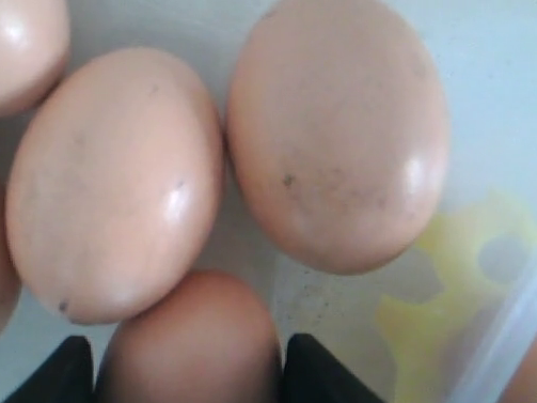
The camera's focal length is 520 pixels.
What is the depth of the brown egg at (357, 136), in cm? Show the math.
Actual size ≈ 4.0 cm
Edges: (228, 136), (447, 136)
Size in pixels = 447 - 228 = 219 px
Depth = focal length · actual size / size in pixels = 520 · 4.0 / 219 = 9.5 cm
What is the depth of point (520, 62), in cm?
13.0
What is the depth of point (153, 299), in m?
0.10
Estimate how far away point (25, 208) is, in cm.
9.6
